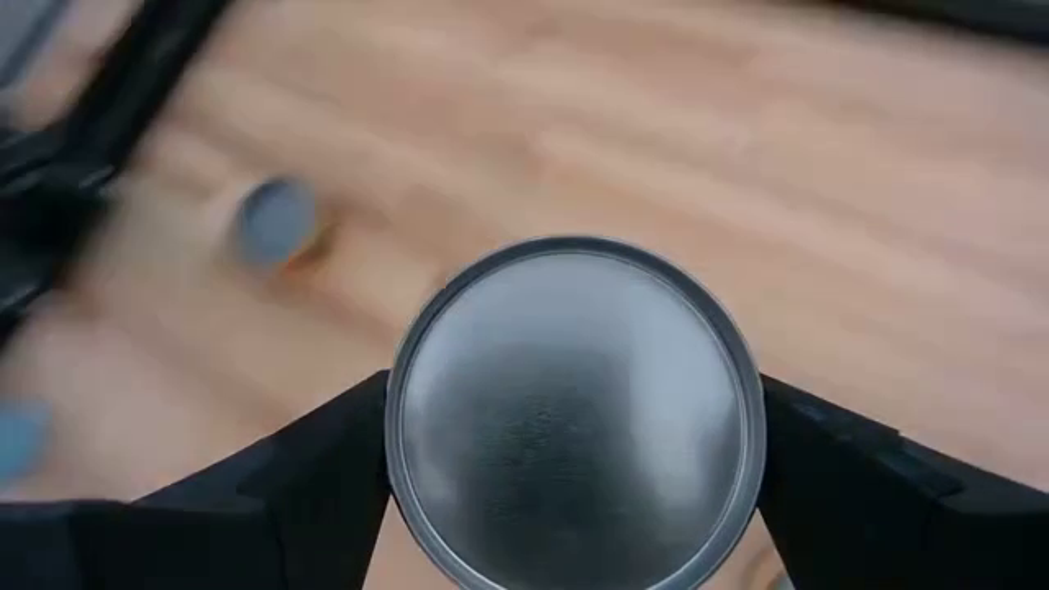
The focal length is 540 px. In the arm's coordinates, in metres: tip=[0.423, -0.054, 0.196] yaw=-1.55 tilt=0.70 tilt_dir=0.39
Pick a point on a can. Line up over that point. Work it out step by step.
Can: pixel (572, 435)
Spot straight below the gripper: (572, 390)
Error right in the picture ≈ 0.001 m
Error up in the picture ≈ -0.009 m
Picture right, in the arm's axes = (cos(yaw), sin(yaw)) = (cos(-1.55), sin(-1.55)) = (0.021, -1.000)
Picture up, in the arm's axes = (-sin(yaw), cos(yaw)) = (1.000, 0.021)
Move = error right * picture right + error up * picture up = 0.001 * (0.021, -1.000) + (-0.009) * (1.000, 0.021) = (-0.009, -0.001) m
New position = tip + move = (0.423, -0.054) + (-0.009, -0.001) = (0.414, -0.055) m
Length of the move = sqrt((-0.009)^2 + (-0.001)^2) = 0.009 m
Already lined up (within 0.02 m)? 0.009 < 0.02, so yes
